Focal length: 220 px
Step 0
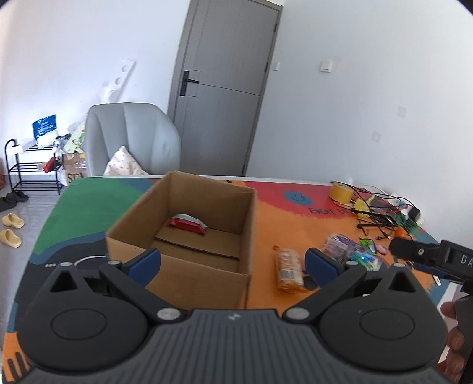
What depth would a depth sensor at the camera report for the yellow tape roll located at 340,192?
67.0 cm.
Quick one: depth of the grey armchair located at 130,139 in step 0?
I'd say 87.5 cm.
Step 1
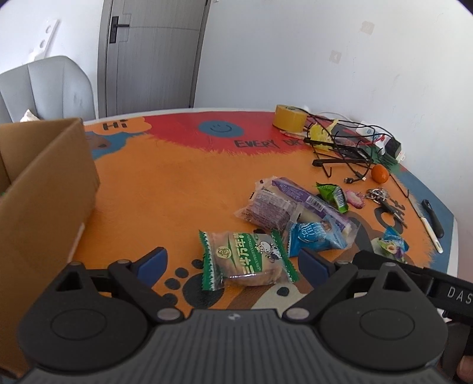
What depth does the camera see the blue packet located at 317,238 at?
About 20.3 cm.
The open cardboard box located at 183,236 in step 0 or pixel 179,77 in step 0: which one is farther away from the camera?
Pixel 179,77 in step 0 is farther.
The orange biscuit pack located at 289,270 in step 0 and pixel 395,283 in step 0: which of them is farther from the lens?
The more distant is the orange biscuit pack located at 289,270 in step 0.
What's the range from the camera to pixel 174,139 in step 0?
It's about 96.5 cm away.
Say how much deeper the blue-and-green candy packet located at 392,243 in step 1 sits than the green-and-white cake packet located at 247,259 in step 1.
Something like 4.4 cm.
